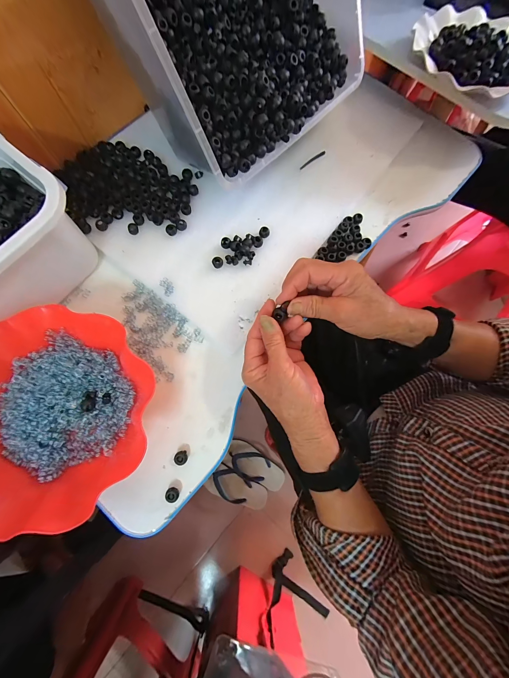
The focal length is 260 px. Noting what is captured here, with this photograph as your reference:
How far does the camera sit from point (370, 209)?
414mm

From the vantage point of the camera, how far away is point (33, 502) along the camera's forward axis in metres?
0.278

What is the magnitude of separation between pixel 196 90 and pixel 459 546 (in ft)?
1.767

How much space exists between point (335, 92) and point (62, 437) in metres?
0.593

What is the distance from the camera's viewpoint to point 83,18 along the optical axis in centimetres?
31.6

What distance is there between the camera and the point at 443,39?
377 mm

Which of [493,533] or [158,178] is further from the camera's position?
[158,178]

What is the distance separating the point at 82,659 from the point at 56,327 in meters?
0.840

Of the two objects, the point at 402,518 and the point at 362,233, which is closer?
the point at 402,518

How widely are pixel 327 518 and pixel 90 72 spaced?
638mm

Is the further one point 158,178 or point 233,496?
point 233,496

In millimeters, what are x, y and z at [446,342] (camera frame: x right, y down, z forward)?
(214, 4, 292)

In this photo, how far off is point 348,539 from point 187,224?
0.436 m

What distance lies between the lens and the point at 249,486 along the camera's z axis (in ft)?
2.889

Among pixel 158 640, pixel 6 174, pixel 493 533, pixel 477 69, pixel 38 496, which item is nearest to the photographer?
pixel 493 533

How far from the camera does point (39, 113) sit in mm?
352

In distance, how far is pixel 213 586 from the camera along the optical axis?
2.734 feet

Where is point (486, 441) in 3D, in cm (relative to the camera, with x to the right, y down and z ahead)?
(22.9, 10.1, 25.9)

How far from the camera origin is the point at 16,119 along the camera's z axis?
13.42 inches

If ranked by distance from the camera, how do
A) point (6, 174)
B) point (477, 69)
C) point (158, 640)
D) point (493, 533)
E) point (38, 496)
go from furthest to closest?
1. point (158, 640)
2. point (477, 69)
3. point (6, 174)
4. point (38, 496)
5. point (493, 533)

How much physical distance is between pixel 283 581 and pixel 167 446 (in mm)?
834

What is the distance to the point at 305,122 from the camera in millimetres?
366

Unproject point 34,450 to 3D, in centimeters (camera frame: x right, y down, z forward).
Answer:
(-25.2, 12.8, 30.1)
